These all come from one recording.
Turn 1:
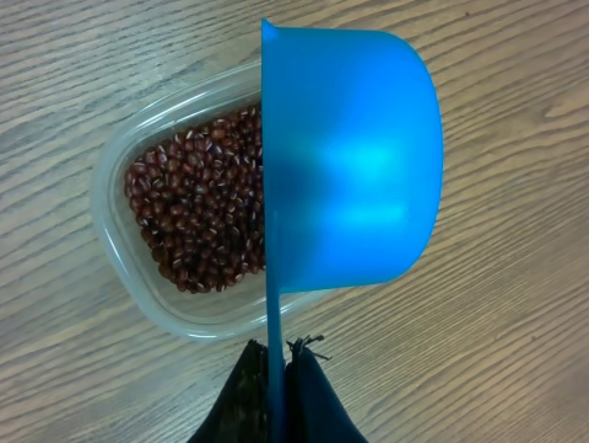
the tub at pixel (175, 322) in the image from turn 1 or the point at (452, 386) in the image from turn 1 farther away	the point at (452, 386) in the image from turn 1
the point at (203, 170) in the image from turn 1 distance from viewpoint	8.5in
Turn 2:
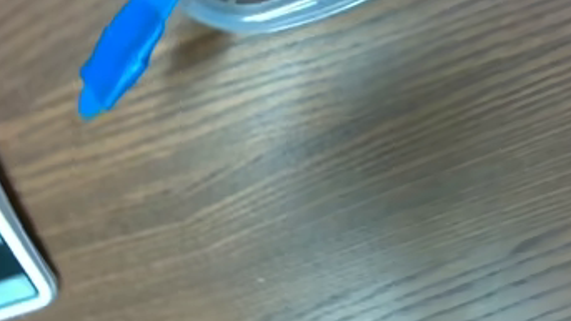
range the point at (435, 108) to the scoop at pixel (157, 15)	5.7in
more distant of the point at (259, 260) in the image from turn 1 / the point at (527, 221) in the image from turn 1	the point at (527, 221) in the image from turn 1
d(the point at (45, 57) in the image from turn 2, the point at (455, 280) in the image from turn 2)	9.9in
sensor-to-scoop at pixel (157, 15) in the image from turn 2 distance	7.6in
